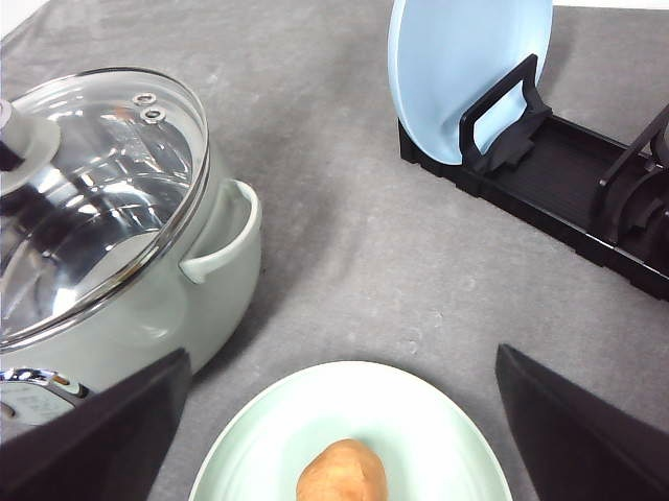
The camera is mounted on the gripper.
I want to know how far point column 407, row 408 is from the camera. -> around 33.1 centimetres
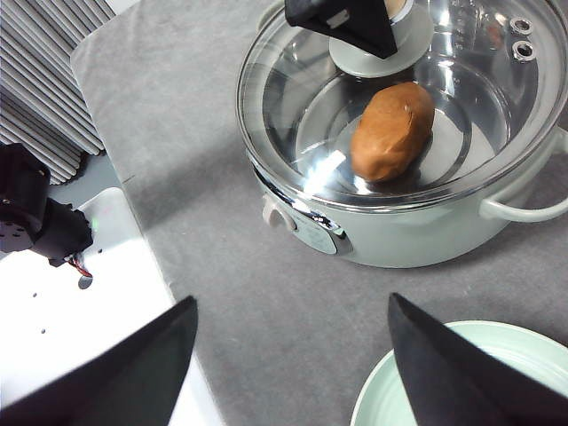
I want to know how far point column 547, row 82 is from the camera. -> around 26.7 centimetres
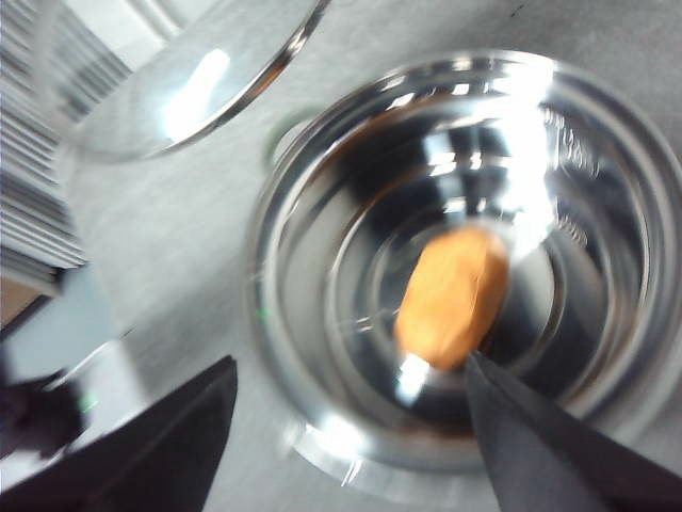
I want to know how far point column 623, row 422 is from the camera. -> around 20.3 centimetres
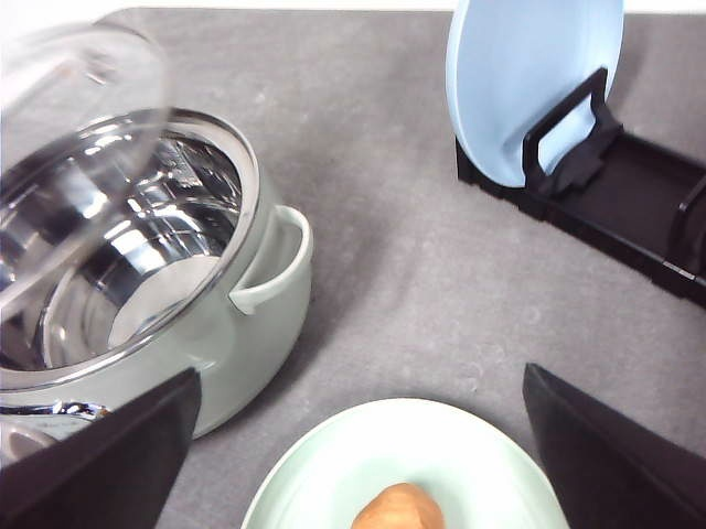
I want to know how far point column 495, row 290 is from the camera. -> around 40.2 centimetres
